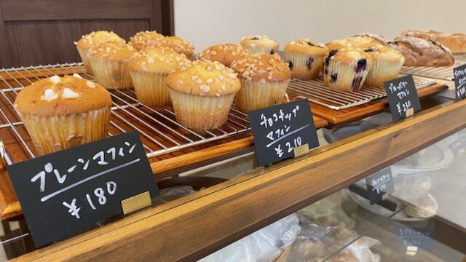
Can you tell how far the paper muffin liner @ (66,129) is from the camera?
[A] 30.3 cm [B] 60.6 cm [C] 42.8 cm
[C]
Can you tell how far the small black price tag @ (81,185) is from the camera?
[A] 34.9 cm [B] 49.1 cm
[A]
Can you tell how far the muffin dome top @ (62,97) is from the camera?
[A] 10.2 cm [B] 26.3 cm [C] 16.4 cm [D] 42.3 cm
[D]
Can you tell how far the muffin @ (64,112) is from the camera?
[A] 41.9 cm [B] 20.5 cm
[A]
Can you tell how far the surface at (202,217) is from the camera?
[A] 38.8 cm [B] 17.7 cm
[A]
